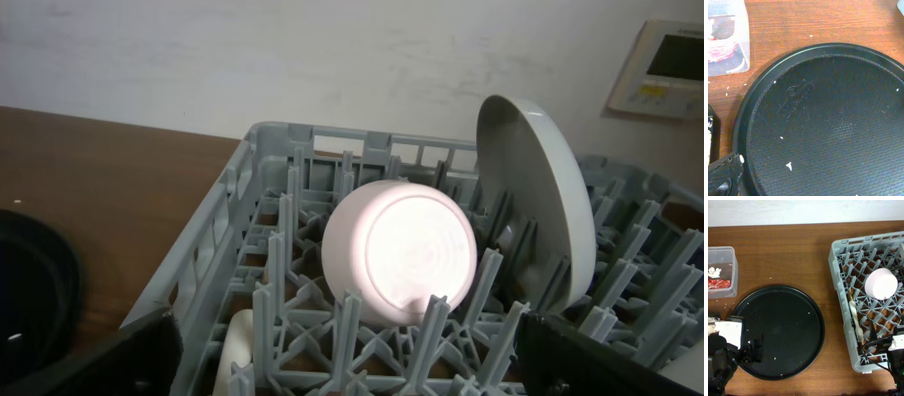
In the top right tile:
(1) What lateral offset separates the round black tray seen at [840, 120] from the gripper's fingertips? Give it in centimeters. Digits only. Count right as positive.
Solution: +2.0
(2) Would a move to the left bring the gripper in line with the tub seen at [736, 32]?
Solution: Yes.
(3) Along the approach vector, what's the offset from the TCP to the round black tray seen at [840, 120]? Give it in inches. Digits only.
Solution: 7.9
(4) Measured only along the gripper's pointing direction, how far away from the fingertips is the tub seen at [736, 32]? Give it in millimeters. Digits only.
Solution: 204
